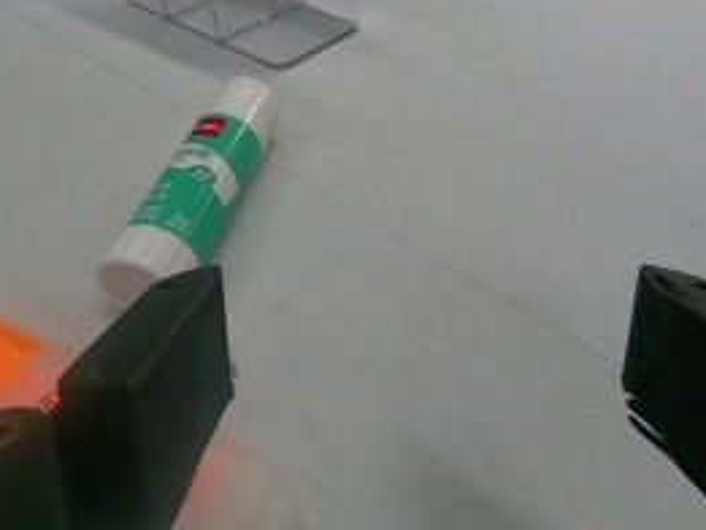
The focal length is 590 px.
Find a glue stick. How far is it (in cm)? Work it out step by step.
Location: (166, 242)
Edge pixels: (164, 174), (227, 216)
Span in pixels = sqrt((227 - 164)^2 + (216 - 174)^2) = 76 px
Real span ≈ 2.3 cm
Depth = focal length * real span / span in pixels = 590 * 2.3 / 76 = 17.9 cm
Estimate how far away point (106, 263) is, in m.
0.16
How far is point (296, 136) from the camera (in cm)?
23.7
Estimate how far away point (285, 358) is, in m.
0.17
